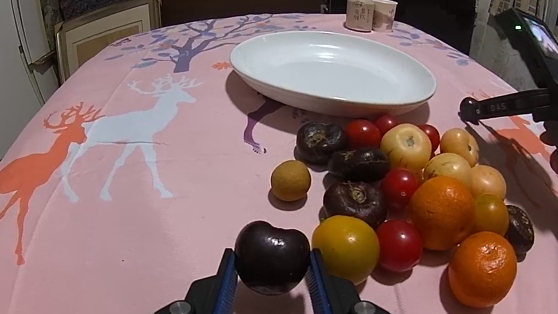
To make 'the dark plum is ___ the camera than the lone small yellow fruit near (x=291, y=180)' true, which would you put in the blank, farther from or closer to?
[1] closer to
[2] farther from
[1]
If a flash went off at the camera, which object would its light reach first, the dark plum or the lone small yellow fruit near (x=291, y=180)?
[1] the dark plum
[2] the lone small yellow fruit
[1]
